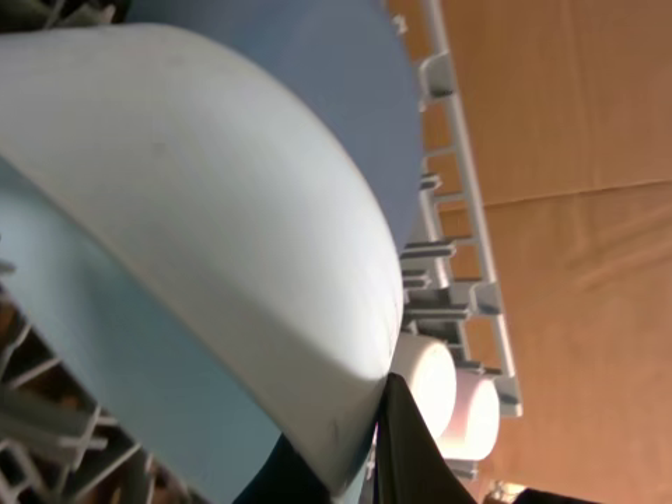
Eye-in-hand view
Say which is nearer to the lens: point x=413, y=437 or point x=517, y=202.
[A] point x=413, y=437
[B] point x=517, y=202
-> A
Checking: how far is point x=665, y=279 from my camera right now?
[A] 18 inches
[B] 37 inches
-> A
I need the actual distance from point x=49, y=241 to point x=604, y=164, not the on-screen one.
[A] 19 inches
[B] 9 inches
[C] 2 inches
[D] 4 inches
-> A
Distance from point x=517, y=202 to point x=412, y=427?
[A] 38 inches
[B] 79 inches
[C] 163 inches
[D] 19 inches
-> D
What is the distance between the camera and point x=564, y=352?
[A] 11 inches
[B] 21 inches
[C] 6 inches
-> B
